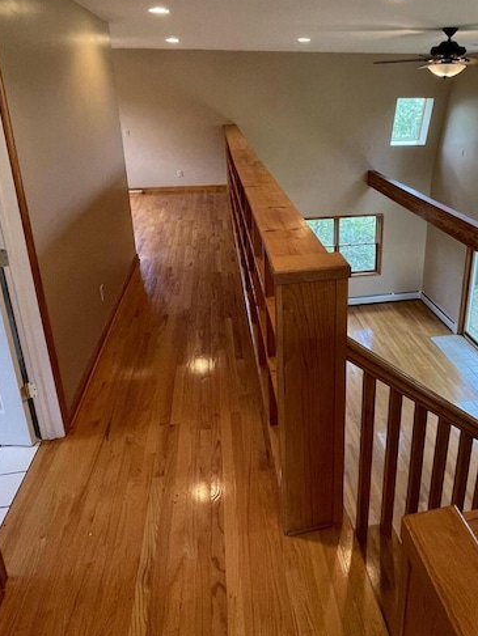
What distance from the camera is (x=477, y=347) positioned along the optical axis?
21.0ft

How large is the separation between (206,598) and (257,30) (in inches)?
163

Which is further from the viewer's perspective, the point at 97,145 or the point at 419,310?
the point at 419,310

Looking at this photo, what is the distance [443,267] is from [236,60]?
4935mm

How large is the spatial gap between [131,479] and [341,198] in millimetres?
6091

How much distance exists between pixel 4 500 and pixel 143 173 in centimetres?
569

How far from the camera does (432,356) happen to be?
651 centimetres

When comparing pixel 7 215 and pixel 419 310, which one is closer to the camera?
pixel 7 215

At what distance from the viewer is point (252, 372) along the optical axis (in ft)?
9.34

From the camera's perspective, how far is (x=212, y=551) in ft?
6.22

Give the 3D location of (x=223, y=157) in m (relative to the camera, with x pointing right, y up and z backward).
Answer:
(-0.23, 2.63, -6.72)

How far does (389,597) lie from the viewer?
1.66m

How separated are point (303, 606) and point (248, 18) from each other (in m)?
3.63

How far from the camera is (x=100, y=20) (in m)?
3.19

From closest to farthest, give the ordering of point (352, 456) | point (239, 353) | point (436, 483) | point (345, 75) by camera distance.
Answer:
point (436, 483) → point (239, 353) → point (352, 456) → point (345, 75)

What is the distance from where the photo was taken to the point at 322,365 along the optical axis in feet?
4.83

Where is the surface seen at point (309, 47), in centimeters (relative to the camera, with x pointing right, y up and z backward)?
(92, 355, -499)

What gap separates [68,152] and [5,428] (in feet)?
4.95

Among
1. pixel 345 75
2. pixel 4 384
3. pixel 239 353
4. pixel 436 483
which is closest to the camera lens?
pixel 436 483

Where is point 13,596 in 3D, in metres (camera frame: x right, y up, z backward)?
(-0.75, -0.93, -1.88)

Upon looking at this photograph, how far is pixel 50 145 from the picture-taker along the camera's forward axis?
7.62 feet

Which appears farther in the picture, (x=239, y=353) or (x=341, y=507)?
(x=239, y=353)

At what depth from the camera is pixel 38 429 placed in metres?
2.53
